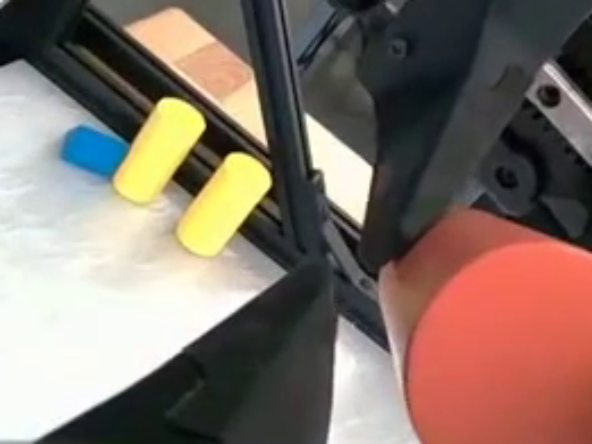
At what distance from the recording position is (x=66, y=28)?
0.471 m

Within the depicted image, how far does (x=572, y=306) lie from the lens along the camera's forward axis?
0.080 meters

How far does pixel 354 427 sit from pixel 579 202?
0.277 metres

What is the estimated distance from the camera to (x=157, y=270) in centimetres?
42.6

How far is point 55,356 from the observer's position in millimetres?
358

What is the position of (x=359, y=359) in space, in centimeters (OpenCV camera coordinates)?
(4.2, 8.7, 47.2)

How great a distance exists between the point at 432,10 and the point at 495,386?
0.104 metres

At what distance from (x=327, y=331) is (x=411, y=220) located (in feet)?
0.118

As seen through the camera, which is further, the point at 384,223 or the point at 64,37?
the point at 64,37

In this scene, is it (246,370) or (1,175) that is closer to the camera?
(246,370)

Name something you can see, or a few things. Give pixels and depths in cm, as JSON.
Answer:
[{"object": "blue block", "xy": [94, 150], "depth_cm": 43.8}]

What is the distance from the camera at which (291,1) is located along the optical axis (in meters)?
0.411

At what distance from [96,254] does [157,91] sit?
14.5cm

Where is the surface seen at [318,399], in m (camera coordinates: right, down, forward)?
(0.003, 0.022, 0.091)

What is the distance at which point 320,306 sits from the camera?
89 millimetres

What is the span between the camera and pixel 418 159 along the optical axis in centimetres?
13.3

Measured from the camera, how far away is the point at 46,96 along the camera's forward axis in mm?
467

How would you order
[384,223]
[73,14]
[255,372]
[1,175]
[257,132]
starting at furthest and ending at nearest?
[257,132], [73,14], [1,175], [384,223], [255,372]
